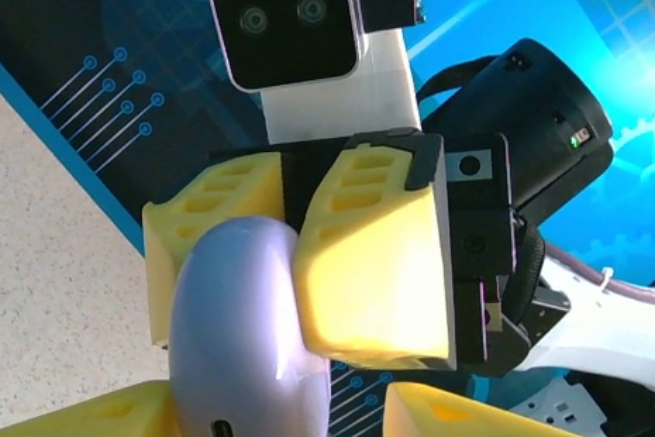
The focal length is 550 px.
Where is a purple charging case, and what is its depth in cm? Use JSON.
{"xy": [247, 364], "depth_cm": 7.8}
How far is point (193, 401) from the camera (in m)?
0.08
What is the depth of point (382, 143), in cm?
14.7
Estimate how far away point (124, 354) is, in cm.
55.2
